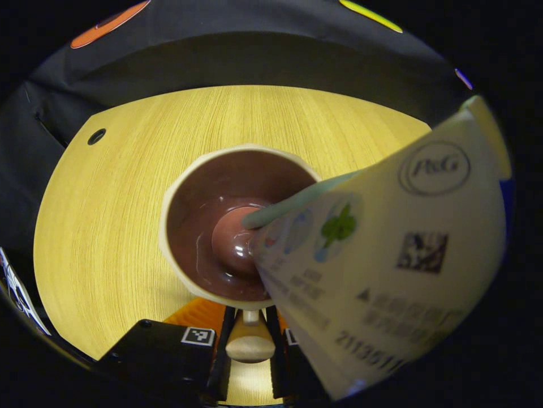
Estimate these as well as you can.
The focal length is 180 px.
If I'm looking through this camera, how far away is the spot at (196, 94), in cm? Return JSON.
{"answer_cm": 33}
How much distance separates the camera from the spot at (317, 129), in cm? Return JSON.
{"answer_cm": 33}
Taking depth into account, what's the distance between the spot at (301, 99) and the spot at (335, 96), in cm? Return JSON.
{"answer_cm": 12}
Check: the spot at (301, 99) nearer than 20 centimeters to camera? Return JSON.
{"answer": false}
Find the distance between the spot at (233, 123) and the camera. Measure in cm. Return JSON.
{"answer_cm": 32}
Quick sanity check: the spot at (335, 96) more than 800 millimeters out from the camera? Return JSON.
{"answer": false}
